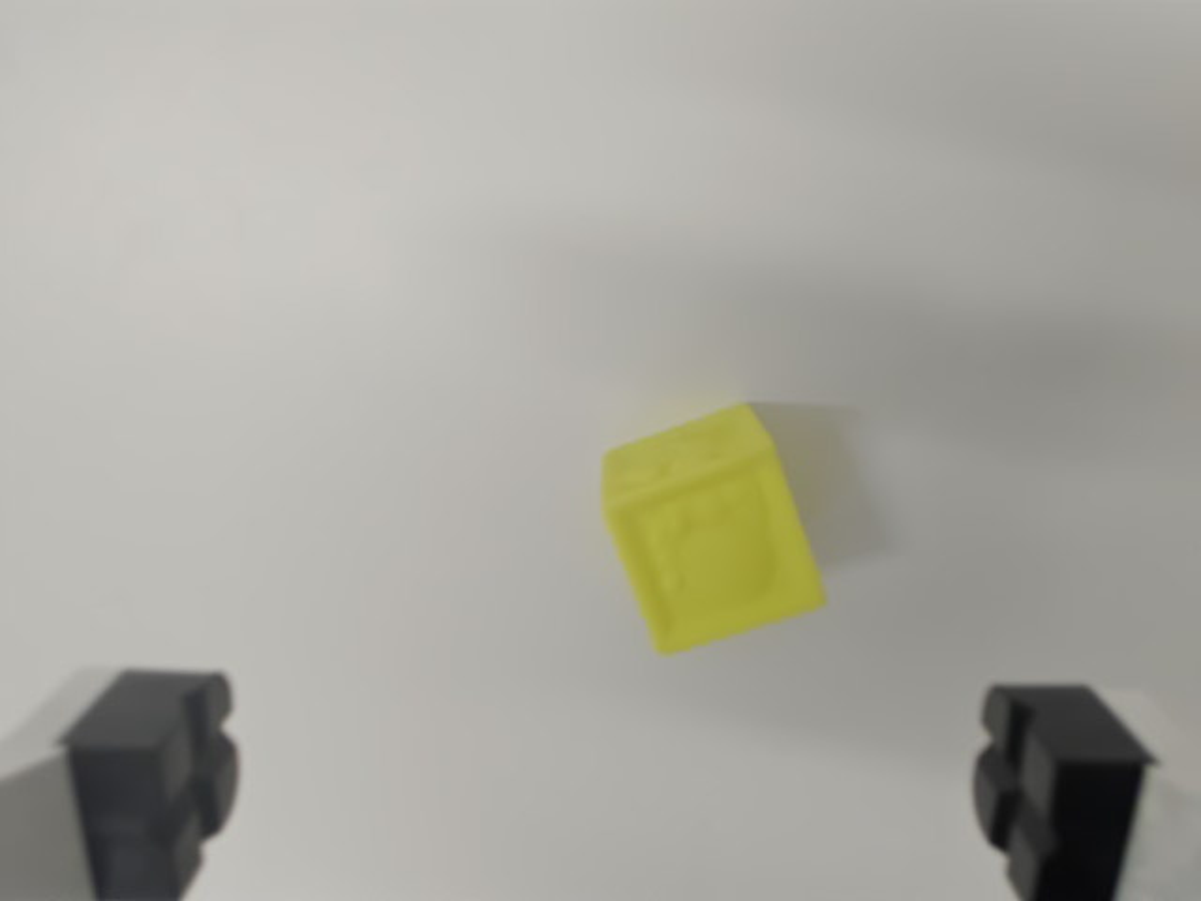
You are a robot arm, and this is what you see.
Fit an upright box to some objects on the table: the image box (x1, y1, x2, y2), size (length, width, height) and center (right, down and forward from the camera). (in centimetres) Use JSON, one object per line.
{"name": "yellow cube block", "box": [602, 405, 824, 653], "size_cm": [5.8, 5.3, 4.9], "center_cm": [3.4, 2.2, 30.6]}

